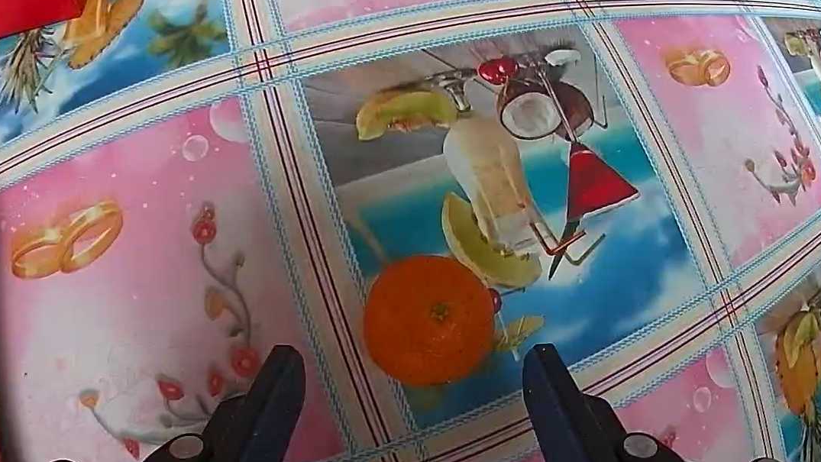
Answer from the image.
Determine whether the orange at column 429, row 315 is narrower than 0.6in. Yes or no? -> No.
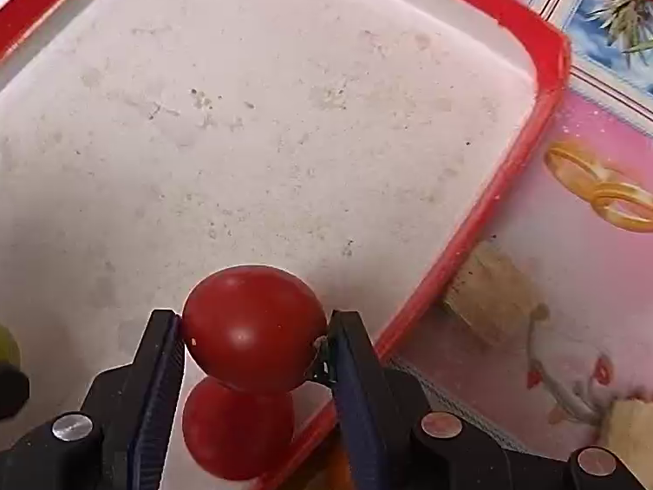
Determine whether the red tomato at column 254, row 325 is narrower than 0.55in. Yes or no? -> No.
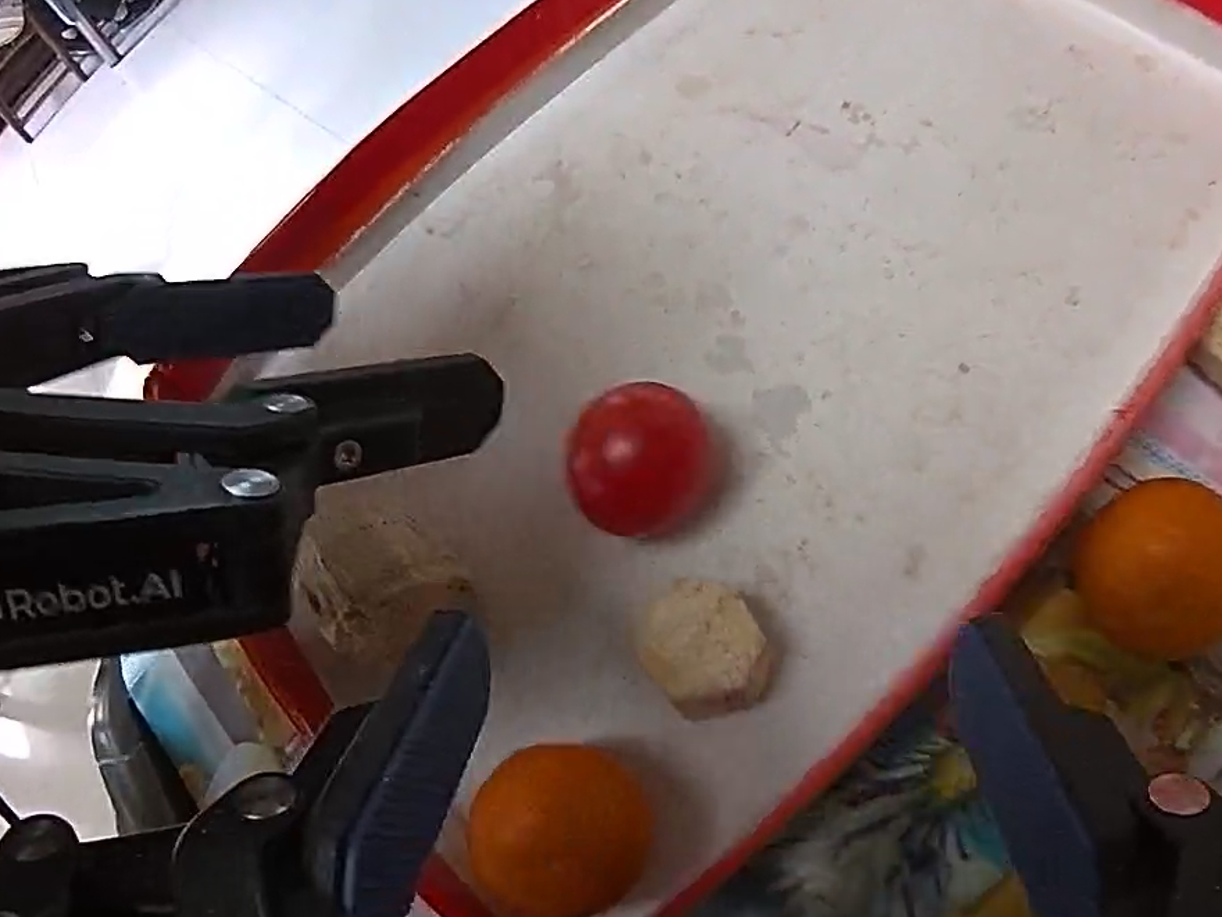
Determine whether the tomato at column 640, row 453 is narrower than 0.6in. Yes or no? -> No.
